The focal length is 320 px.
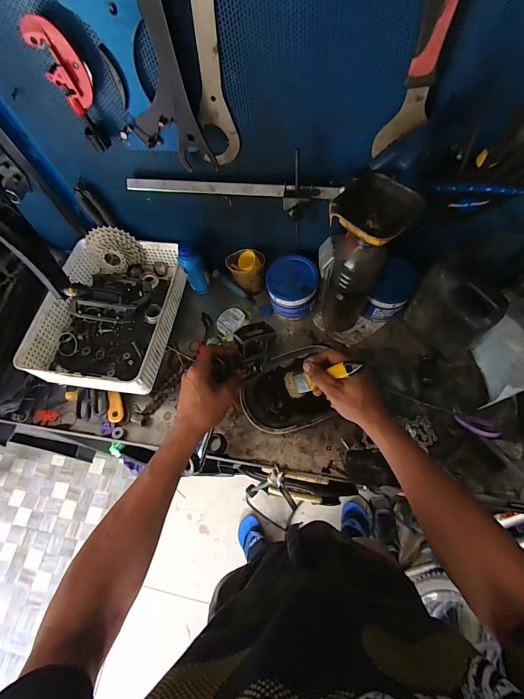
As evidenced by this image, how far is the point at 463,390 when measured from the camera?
61.5cm

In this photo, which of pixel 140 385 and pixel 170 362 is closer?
pixel 140 385

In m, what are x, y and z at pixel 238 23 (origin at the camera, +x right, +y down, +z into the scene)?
(-0.026, -0.368, 0.366)

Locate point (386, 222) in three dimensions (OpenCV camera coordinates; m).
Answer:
(0.170, -0.173, 0.442)

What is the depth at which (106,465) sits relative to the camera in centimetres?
148.9

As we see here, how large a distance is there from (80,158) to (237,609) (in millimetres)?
723

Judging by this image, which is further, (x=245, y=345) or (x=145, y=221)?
(x=145, y=221)

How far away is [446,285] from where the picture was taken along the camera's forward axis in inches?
20.63

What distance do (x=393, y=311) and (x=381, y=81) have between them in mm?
372

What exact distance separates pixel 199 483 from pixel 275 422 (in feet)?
3.201

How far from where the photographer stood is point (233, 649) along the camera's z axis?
0.307 meters

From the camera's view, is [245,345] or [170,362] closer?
[245,345]

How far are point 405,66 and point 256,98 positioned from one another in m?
0.183

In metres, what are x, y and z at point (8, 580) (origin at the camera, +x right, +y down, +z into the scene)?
(-1.024, 0.932, 1.305)

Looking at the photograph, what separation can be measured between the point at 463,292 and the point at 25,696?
66.7 cm

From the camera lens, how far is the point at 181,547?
1.304 meters

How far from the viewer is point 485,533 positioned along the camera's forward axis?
34.8 cm

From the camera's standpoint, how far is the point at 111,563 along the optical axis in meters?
0.344

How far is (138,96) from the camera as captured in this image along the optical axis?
0.434 metres

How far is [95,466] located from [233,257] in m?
1.270

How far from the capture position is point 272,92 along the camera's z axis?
42.2cm

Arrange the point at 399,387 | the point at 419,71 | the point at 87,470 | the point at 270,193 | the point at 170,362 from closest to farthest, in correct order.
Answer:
1. the point at 419,71
2. the point at 270,193
3. the point at 399,387
4. the point at 170,362
5. the point at 87,470

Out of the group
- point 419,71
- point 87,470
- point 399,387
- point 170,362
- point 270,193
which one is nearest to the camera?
point 419,71
